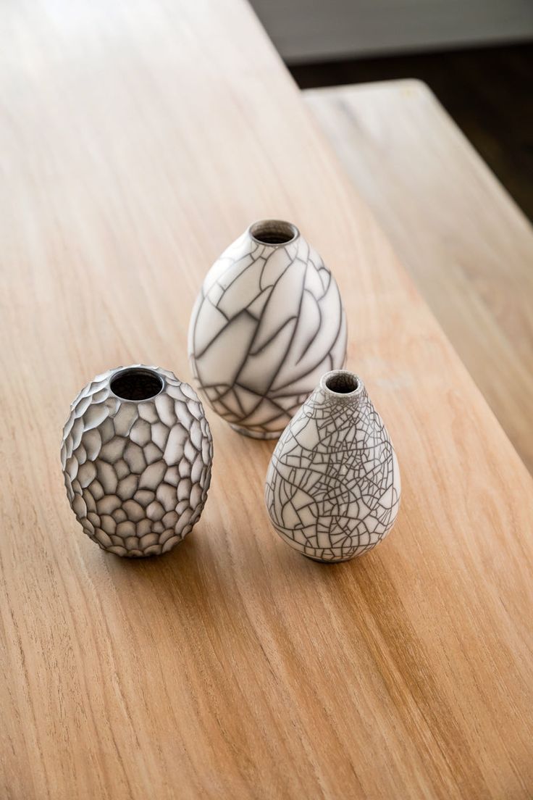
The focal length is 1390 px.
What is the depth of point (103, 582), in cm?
86.9
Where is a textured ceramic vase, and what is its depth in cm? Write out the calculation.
Pixel: (265, 328)
Opposite edges: (246, 433), (284, 222)
Span in pixels = √((284 - 246)² + (433 - 222)²) = 214 px
Physical span ≈ 13.8 cm
Depth = focal length × physical span / span in pixels = 1390 × 13.8 / 214 = 89.6 cm
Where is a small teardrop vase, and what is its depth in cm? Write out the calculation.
Pixel: (333, 474)
Opposite edges: (329, 561), (342, 369)
Span in pixels = √((342 - 329)² + (561 - 369)²) = 192 px
Physical span ≈ 11.4 cm
Depth = focal length × physical span / span in pixels = 1390 × 11.4 / 192 = 82.5 cm
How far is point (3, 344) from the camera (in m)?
1.042
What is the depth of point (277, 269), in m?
0.879
